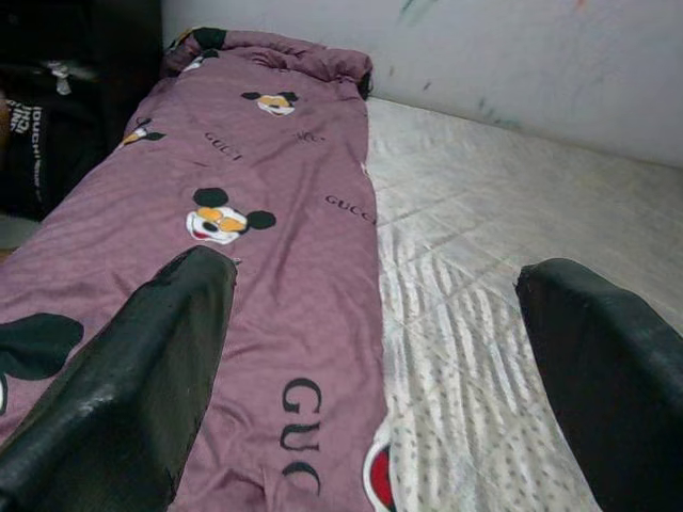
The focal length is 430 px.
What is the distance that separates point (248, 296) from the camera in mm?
572

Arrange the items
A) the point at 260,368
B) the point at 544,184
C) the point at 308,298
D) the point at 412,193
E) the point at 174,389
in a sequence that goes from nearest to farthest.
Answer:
the point at 174,389, the point at 260,368, the point at 308,298, the point at 412,193, the point at 544,184

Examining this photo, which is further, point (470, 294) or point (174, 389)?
point (470, 294)

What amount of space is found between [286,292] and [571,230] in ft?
2.322

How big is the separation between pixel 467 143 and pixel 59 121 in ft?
3.470

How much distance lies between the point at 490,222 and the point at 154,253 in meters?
0.658

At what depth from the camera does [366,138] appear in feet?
3.414

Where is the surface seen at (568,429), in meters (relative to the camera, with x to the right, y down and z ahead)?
(0.043, 0.033, 0.082)

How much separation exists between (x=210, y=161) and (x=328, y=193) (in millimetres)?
228

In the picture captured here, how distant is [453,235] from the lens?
84.8cm

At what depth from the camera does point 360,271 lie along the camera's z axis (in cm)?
66.5

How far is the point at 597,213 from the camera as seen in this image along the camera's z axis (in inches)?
42.28

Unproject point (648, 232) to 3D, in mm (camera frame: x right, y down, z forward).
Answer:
(747, -50, 1060)

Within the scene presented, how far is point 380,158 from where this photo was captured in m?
1.039

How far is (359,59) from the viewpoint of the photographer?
1201 mm

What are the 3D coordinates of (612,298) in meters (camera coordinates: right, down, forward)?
(0.047, 0.008, 0.075)

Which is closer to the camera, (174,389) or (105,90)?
(174,389)

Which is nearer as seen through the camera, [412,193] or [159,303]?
[159,303]

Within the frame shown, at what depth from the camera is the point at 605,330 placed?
70 mm

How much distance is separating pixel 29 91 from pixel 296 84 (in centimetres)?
62.4

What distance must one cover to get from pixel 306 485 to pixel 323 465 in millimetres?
24

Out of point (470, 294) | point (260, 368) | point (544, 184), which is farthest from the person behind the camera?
point (544, 184)

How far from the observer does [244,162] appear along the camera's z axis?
2.743 feet
